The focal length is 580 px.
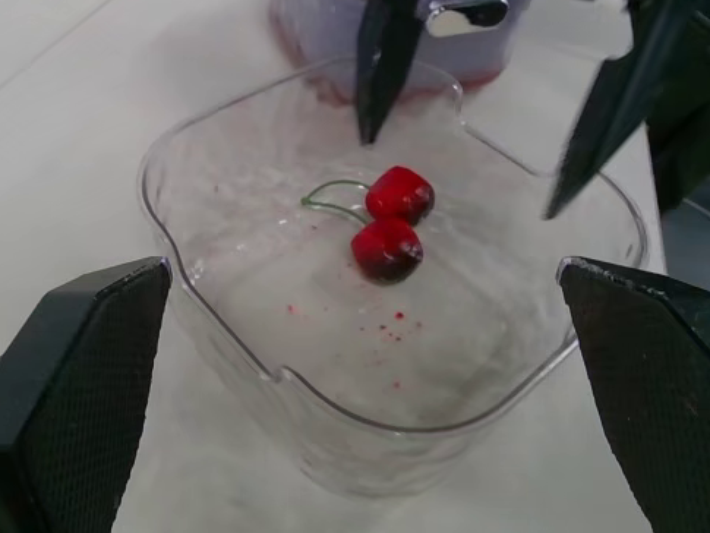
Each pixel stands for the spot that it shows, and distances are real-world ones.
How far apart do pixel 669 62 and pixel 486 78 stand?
0.787ft

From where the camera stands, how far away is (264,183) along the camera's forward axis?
0.295 m

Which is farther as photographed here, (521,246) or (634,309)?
(521,246)

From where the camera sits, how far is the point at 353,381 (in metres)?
0.238

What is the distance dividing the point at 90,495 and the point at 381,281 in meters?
0.211

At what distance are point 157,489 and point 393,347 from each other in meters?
0.108

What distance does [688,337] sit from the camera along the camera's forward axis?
0.071m

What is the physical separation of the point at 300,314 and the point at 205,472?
0.078 meters

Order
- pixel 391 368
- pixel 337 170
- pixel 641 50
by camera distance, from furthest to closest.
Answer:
pixel 337 170, pixel 391 368, pixel 641 50

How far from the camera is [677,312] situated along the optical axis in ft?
0.244

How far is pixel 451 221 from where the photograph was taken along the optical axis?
304 mm

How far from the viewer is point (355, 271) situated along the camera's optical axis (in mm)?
274

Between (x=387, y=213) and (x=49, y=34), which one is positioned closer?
(x=387, y=213)

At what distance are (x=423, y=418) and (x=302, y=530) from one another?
0.063 meters

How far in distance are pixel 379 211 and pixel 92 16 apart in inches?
10.64

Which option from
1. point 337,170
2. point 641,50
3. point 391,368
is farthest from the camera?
point 337,170

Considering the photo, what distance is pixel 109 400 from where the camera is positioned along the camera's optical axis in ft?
0.233

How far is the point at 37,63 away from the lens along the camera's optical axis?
0.344 meters

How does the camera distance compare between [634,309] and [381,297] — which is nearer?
[634,309]

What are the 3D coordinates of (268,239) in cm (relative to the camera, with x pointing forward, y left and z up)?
(27.8, 4.2, 1.3)

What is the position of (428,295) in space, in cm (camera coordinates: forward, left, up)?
(27.2, -3.4, -1.3)

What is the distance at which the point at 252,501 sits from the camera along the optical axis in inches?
8.02

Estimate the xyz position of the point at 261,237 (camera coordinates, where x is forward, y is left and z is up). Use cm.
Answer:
(27.7, 4.6, 1.4)
